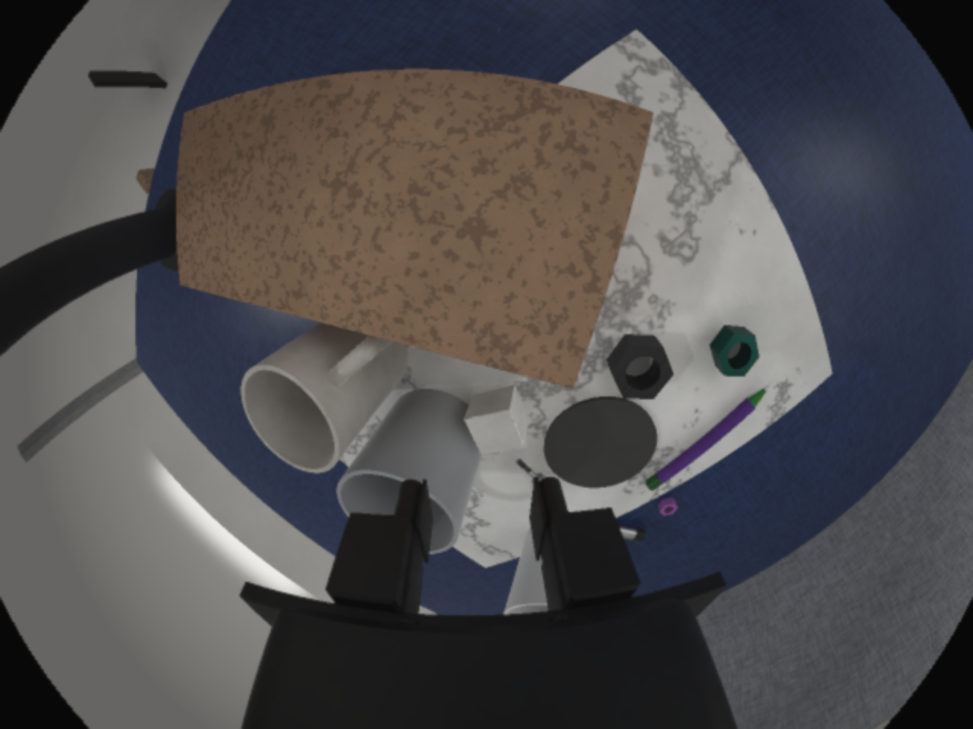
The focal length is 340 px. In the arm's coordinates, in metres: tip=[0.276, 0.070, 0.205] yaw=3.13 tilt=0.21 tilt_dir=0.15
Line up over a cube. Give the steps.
Cube: pixel (497, 421)
Going straight down, the gripper lands at: (517, 350)
Gap right in the image ≈ -0.009 m
Gap up in the image ≈ -0.038 m
Image right, in the arm's axes = (cos(yaw), sin(yaw)) = (cos(3.13), sin(3.13)) = (-1.000, 0.012)
Image up, in the arm's axes = (-sin(yaw), cos(yaw)) = (-0.012, -1.000)
Move = gap right · image right + gap up · image up = -0.009 · (-1.000, 0.012) + (-0.038) · (-0.012, -1.000) = (0.009, 0.038) m
New position = tip + move = (0.276, 0.070) + (0.009, 0.038) = (0.285, 0.108) m
Distance to move = √(0.009² + 0.038²) = 0.039 m
Already lined up (within 0.02 m)? 0.039 ≥ 0.02, so no
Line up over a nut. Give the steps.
Nut: pixel (649, 377)
Going straight down, the gripper lands at: (517, 350)
Gap right in the image ≈ 0.094 m
Gap up in the image ≈ -0.008 m
Image right, in the arm's axes = (cos(yaw), sin(yaw)) = (cos(3.13), sin(3.13)) = (-1.000, 0.012)
Image up, in the arm's axes = (-sin(yaw), cos(yaw)) = (-0.012, -1.000)
Move = gap right · image right + gap up · image up = 0.094 · (-1.000, 0.012) + (-0.008) · (-0.012, -1.000) = (-0.094, 0.009) m
New position = tip + move = (0.276, 0.070) + (-0.094, 0.009) = (0.182, 0.079) m
Distance to move = √((-0.094)² + 0.009²) = 0.094 m
Already lined up (within 0.02 m)? 0.094 ≥ 0.02, so no
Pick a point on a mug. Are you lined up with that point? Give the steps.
Mug: pixel (417, 453)
Going straight down, the gripper lands at: (517, 350)
Gap right in the image ≈ -0.052 m
Gap up in the image ≈ -0.041 m
Image right, in the arm's axes = (cos(yaw), sin(yaw)) = (cos(3.13), sin(3.13)) = (-1.000, 0.012)
Image up, in the arm's axes = (-sin(yaw), cos(yaw)) = (-0.012, -1.000)
Move = gap right · image right + gap up · image up = -0.052 · (-1.000, 0.012) + (-0.041) · (-0.012, -1.000) = (0.052, 0.040) m
New position = tip + move = (0.276, 0.070) + (0.052, 0.040) = (0.328, 0.110) m
Distance to move = √(0.052² + 0.040²) = 0.066 m
Lined up (within 0.02 m)? 0.066 ≥ 0.02, so no
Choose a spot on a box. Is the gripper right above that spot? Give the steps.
Box: pixel (417, 208)
Going straight down, the gripper lands at: (517, 350)
Gap right in the image ≈ -0.034 m
Gap up in the image ≈ 0.096 m
Image right, in the arm's axes = (cos(yaw), sin(yaw)) = (cos(3.13), sin(3.13)) = (-1.000, 0.012)
Image up, in the arm's axes = (-sin(yaw), cos(yaw)) = (-0.012, -1.000)
Move = gap right · image right + gap up · image up = -0.034 · (-1.000, 0.012) + 0.096 · (-0.012, -1.000) = (0.033, -0.096) m
New position = tip + move = (0.276, 0.070) + (0.033, -0.096) = (0.309, -0.026) m
Distance to move = √(0.033² + (-0.096)²) = 0.102 m
Lined up (within 0.02 m)? 0.102 ≥ 0.02, so no
